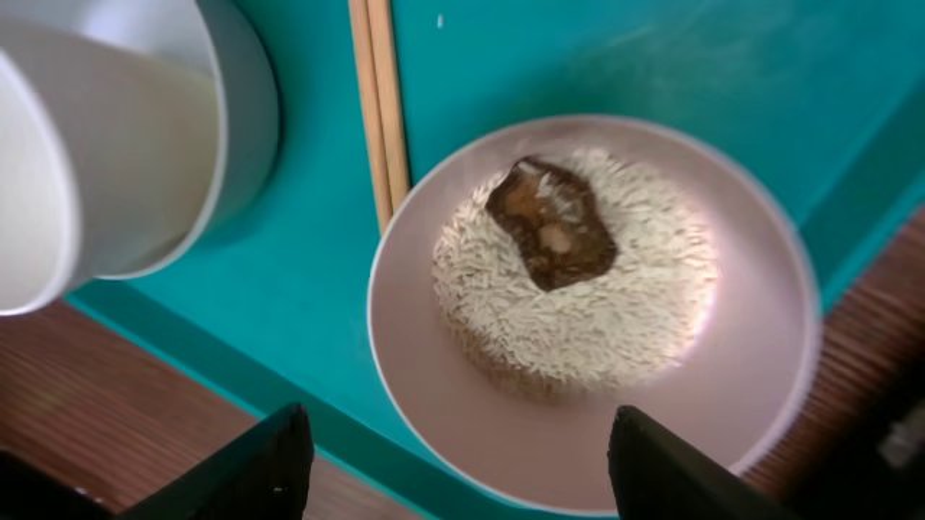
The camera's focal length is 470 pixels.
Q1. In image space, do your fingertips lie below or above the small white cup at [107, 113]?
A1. below

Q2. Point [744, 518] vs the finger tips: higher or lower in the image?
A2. lower

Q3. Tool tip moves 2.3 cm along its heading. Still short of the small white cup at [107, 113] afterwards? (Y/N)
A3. Y

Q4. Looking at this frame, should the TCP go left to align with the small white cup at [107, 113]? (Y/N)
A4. Y

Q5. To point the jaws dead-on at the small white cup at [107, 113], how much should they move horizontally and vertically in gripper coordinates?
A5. left 8.7 cm, up 5.6 cm

